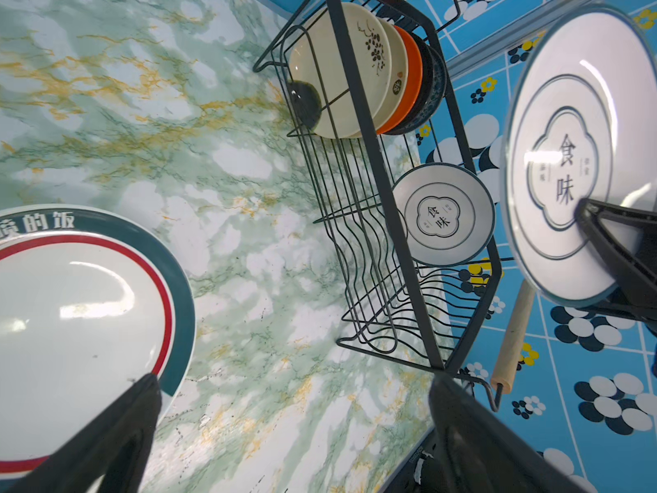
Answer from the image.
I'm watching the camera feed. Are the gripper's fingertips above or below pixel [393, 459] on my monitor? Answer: above
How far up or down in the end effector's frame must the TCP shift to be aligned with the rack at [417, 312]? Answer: down: 11.1 cm
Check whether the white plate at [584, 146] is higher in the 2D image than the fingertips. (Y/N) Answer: Y
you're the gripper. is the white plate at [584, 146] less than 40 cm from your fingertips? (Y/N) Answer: Y
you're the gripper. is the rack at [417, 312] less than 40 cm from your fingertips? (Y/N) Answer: Y
